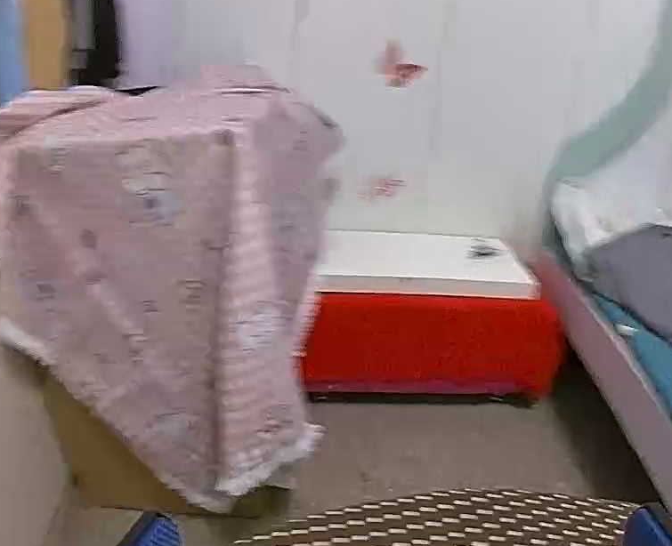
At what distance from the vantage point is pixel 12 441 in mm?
852

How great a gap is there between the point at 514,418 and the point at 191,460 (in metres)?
0.912

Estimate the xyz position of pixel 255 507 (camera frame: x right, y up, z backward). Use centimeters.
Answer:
(-18.3, -49.9, -110.8)

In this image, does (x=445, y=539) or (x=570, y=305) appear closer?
(x=445, y=539)

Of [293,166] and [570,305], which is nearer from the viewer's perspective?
[293,166]

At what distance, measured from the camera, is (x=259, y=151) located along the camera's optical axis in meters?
0.851

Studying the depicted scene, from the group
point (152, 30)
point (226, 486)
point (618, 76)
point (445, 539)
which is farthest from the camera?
point (618, 76)

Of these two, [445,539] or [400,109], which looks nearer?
[445,539]

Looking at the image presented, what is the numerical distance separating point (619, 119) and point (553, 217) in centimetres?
37.1

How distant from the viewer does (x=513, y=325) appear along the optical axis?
1351mm

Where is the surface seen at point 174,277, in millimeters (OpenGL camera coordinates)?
(-253, -1, -842)

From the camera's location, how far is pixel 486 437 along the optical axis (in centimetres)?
136.9

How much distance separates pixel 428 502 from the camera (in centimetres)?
33.2

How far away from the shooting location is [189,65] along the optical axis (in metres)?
1.385

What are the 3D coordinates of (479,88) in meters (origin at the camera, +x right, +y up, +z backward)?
(0.379, 0.522, -1.433)

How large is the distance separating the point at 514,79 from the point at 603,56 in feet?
0.934

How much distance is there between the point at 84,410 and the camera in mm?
975

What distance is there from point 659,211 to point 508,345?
70.4cm

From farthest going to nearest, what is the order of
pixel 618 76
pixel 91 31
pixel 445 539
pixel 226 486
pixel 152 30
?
pixel 618 76, pixel 152 30, pixel 91 31, pixel 226 486, pixel 445 539

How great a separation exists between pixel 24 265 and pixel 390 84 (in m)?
1.019

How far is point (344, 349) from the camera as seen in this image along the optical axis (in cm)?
136.7

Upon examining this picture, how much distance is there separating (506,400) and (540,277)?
0.382m

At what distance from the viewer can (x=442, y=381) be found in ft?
4.661
